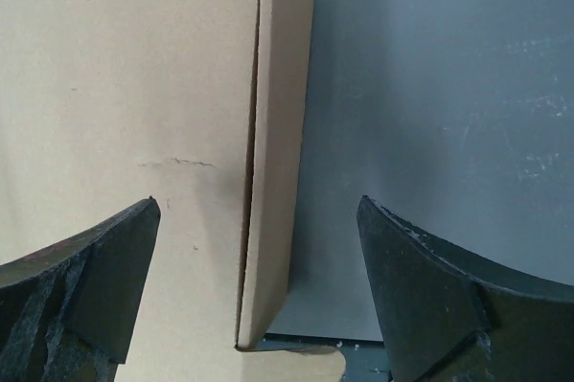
**Lateral offset direction of the box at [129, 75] relative to the TCP: left or right?**
To bring the tool in line with the box, nudge it left.

**Forward gap along the gripper's axis between gripper tips and the box, in centimetres? A rough figure will do.**
To be level with the box, the gripper must still advance 7 cm.

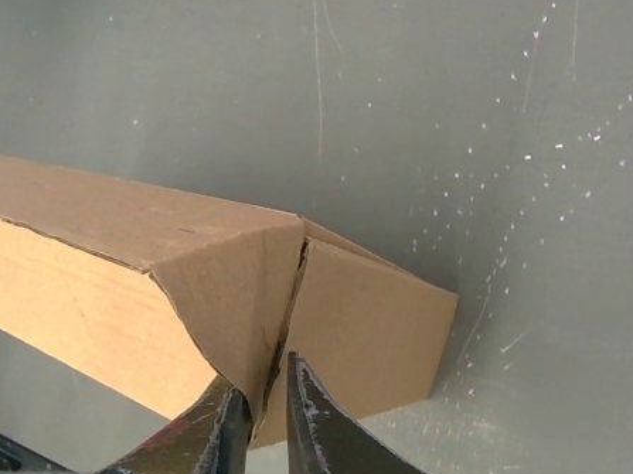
**Lateral offset direction of the box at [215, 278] relative to the TCP: left or right?**
To bring the tool in line with the box, nudge it left.

**Forward gap along the gripper's axis between gripper tips and the box, in centimetres? A rough figure will do.**
To be level with the box, the gripper must still advance 1 cm.

